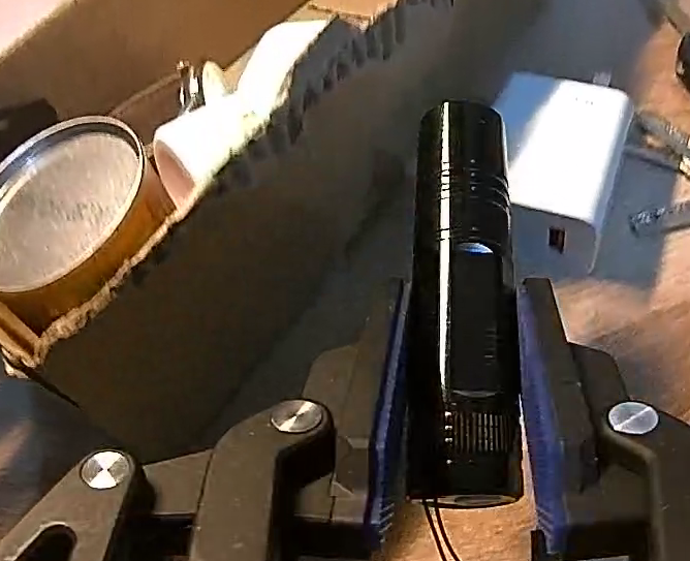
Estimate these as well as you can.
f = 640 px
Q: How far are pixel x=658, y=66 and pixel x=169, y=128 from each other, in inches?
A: Approximately 7.4 inches
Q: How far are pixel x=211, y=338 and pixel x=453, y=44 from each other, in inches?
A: Approximately 4.8 inches
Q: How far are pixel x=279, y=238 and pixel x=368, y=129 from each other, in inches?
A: Approximately 1.6 inches
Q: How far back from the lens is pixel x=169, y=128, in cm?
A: Approximately 17.8 centimetres
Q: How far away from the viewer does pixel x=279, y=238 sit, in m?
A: Approximately 0.164 metres
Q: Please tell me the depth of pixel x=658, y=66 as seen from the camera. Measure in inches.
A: Approximately 8.9 inches
